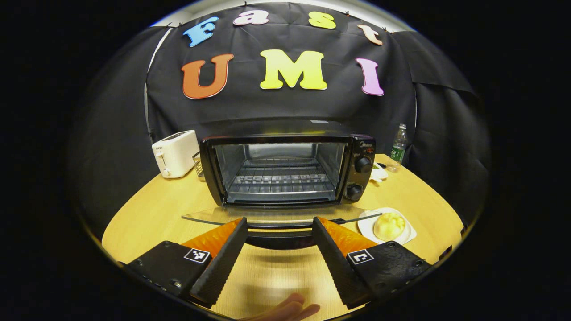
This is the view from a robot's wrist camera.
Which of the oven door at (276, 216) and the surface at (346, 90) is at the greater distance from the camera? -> The surface at (346, 90) is deeper.
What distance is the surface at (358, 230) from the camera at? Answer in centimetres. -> About 22.2 cm from the camera.
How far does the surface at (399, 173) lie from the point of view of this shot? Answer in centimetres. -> Depth: 40.1 cm.
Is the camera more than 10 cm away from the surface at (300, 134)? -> Yep
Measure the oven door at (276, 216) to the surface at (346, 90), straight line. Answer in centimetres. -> About 69.0 cm.
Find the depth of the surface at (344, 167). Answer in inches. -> The surface at (344, 167) sits about 9.4 in away.
